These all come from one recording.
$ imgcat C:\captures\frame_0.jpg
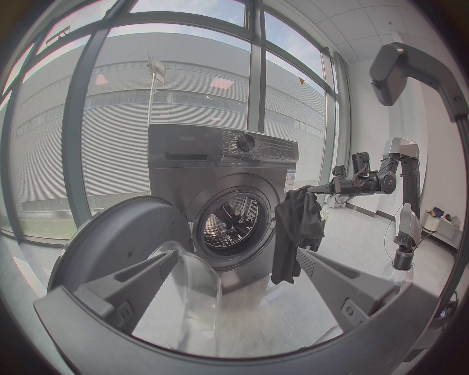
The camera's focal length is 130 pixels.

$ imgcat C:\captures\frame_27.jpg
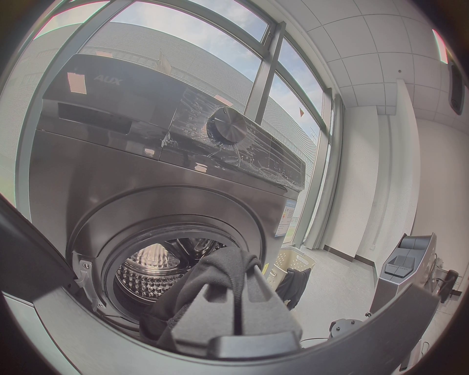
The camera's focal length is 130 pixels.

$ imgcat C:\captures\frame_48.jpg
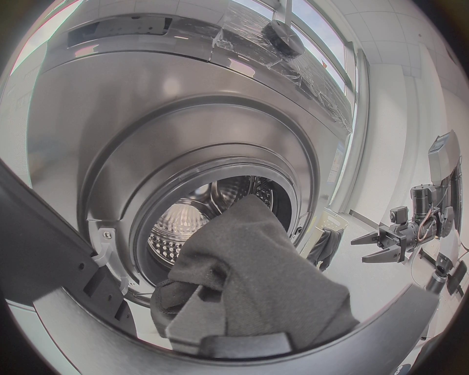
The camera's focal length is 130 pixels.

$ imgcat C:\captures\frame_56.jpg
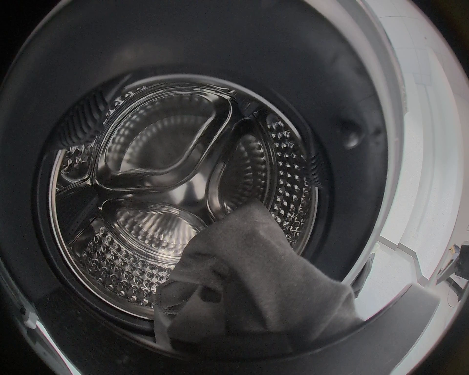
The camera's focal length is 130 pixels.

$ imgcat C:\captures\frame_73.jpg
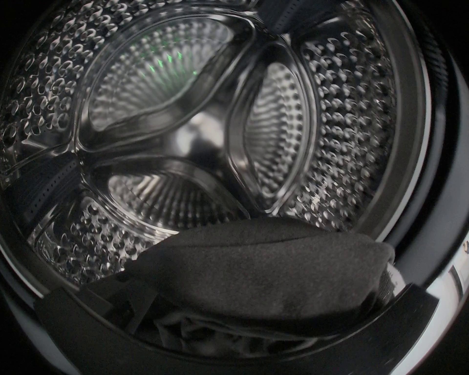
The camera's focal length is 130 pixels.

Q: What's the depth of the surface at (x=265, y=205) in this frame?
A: About 31.5 cm
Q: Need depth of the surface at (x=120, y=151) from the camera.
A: About 16.7 cm
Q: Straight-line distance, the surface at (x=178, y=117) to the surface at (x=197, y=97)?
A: About 3.8 cm
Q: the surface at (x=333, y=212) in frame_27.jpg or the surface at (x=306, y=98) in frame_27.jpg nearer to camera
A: The surface at (x=306, y=98) in frame_27.jpg
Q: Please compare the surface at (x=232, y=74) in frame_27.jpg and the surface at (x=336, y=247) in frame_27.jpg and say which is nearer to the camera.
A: The surface at (x=232, y=74) in frame_27.jpg
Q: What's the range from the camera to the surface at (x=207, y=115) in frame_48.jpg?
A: About 11.5 cm
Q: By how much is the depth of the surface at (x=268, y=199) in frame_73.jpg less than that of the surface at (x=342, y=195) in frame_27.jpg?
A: 141.6 cm
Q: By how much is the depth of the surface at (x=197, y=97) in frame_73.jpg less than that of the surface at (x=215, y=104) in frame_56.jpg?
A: 13.3 cm
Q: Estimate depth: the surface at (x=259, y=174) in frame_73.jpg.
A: About 26.8 cm
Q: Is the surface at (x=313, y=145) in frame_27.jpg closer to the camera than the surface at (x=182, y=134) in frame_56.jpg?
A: Nope
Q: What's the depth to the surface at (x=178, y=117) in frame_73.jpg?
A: About 13.9 cm
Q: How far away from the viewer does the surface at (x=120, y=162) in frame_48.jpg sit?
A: About 9.4 cm
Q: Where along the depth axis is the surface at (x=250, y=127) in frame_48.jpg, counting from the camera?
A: About 14.2 cm
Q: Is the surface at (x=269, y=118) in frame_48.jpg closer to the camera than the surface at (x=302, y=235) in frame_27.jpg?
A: Yep
